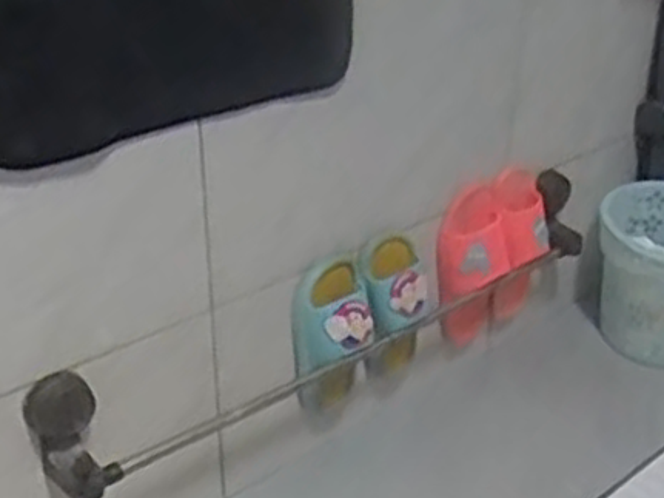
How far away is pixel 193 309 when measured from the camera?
39.93 inches

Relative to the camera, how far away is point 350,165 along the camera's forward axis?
1.166m

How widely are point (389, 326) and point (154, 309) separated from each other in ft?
0.992

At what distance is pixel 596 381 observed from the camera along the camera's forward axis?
140.4cm

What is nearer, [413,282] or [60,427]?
[60,427]

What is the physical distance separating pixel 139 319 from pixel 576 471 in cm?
64.9

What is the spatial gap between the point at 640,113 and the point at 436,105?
0.411m

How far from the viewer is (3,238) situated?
86.3cm

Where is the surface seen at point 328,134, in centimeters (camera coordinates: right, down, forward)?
(-0.2, -13.0, 114.4)

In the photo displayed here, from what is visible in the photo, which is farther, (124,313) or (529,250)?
(529,250)

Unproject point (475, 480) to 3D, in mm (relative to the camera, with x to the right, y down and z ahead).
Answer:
(180, 291, 1232)

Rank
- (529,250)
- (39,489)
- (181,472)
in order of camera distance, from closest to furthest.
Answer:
(39,489), (181,472), (529,250)

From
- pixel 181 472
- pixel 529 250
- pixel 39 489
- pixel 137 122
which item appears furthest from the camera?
pixel 529 250

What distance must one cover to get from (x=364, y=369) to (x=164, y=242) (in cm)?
36.2

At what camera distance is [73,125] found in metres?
0.864

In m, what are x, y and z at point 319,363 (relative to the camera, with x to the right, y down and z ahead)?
(-0.013, 0.128, 1.115)

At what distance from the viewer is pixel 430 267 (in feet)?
3.976

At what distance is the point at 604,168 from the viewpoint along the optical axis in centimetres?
142.3

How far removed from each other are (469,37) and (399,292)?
31.6 centimetres

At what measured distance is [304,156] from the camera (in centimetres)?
114.9

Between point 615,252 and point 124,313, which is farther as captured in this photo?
point 615,252

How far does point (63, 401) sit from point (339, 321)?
0.308m

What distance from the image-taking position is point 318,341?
1112 millimetres
